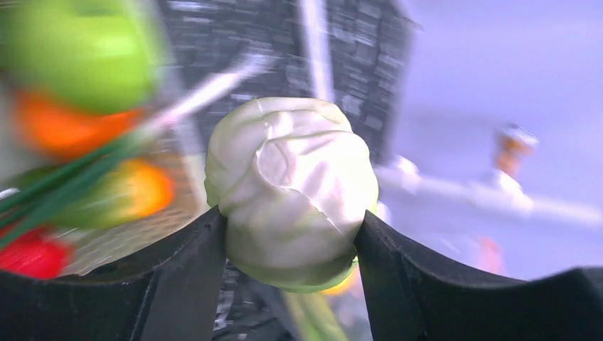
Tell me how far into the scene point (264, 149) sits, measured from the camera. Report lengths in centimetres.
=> 12.0 centimetres
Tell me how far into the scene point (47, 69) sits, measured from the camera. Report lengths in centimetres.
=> 18.4 centimetres
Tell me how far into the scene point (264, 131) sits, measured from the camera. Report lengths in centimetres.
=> 12.5 centimetres
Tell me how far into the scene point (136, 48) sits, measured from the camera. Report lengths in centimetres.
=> 21.0 centimetres
